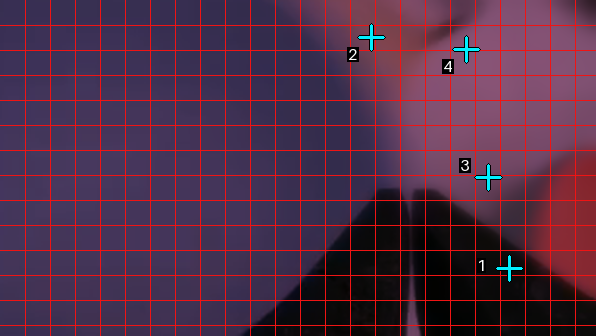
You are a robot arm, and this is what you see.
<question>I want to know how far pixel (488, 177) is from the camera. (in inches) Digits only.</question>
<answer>19.3</answer>
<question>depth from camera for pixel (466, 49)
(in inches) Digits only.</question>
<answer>19.7</answer>
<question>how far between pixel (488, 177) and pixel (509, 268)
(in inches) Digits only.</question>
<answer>17.1</answer>
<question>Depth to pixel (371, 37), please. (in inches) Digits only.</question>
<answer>11.4</answer>
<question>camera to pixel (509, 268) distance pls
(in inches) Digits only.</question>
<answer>2.9</answer>
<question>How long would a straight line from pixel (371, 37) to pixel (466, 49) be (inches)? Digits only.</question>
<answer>9.4</answer>
